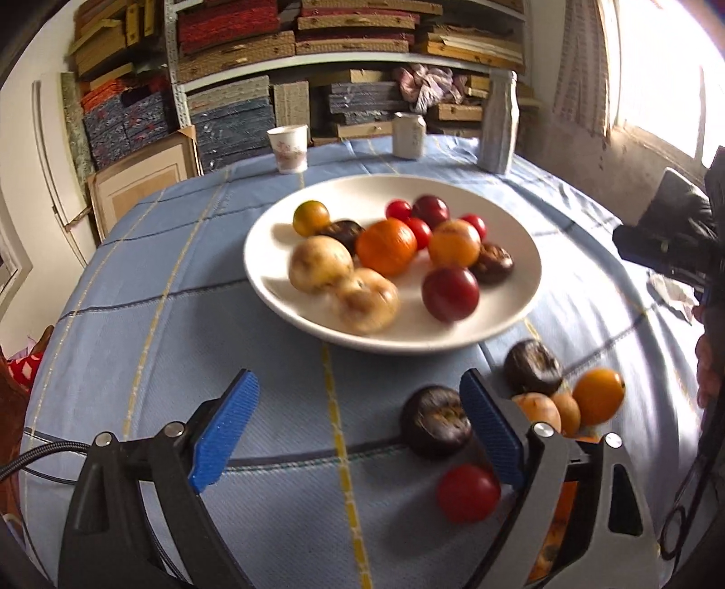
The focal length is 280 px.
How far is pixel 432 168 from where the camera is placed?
0.449 m

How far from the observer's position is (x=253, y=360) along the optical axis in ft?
0.594

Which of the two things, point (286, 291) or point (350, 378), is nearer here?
point (350, 378)

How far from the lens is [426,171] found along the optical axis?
0.439 meters

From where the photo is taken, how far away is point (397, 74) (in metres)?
1.082

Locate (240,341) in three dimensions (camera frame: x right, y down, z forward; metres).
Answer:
(-0.087, 0.032, 0.192)

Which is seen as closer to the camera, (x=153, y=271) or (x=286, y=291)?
(x=286, y=291)

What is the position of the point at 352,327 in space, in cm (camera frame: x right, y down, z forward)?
(-0.4, 1.7, 16.3)

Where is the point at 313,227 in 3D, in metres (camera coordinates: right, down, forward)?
(-0.041, -0.066, 0.249)

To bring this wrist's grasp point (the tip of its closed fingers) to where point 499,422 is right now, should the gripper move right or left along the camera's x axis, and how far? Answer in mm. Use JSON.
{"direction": "right", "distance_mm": 45}

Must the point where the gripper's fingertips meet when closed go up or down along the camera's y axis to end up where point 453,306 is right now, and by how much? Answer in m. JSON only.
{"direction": "up", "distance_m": 0.030}

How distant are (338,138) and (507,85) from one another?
102.1 centimetres

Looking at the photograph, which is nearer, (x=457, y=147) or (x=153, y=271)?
(x=153, y=271)

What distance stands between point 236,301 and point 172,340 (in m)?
0.067

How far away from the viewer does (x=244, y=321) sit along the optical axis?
207mm

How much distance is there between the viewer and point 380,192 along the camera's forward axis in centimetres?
31.7

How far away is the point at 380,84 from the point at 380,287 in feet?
4.491

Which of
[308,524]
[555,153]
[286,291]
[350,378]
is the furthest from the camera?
[555,153]

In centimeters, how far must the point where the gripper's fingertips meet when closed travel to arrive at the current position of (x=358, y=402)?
3.8

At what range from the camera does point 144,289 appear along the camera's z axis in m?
0.242

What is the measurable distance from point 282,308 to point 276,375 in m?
0.047

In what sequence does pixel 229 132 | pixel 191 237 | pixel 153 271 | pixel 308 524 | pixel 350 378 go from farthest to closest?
1. pixel 229 132
2. pixel 191 237
3. pixel 153 271
4. pixel 350 378
5. pixel 308 524

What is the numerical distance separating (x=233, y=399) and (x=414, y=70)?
1567 mm

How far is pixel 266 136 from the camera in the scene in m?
1.112

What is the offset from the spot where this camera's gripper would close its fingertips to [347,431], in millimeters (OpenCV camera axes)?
(-6, 40, 14)

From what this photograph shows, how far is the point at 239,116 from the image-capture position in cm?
100.1

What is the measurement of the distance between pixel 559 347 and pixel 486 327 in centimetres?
7.2
